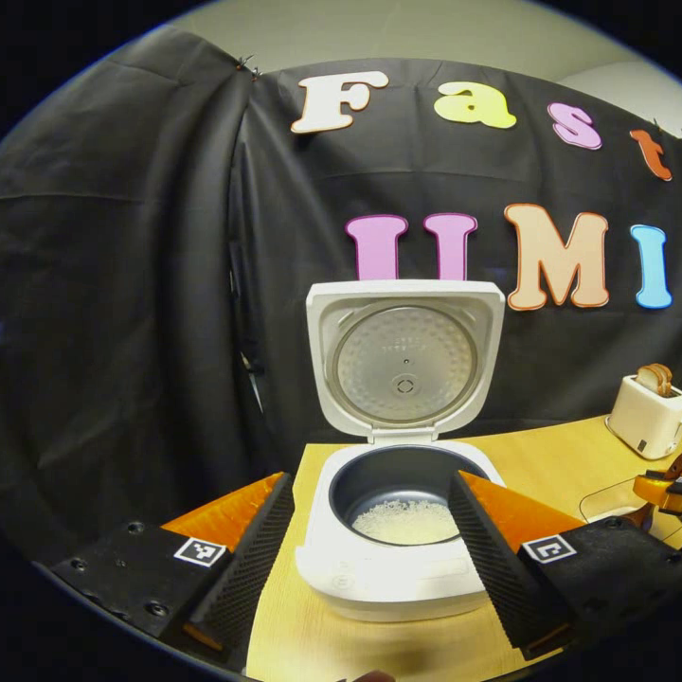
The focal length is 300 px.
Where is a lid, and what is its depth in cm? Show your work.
Position in the image: (402, 332)
Opposite edges: (312, 363), (495, 357)
Apparent size = √((495 − 312)² + (363 − 357)²) = 183 px
Physical size ≈ 22.1 cm
Depth = focal length × physical size / apparent size = 300 × 22.1 / 183 = 36.2 cm
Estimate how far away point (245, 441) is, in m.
0.653
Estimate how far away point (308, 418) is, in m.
0.709
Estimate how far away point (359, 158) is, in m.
0.604
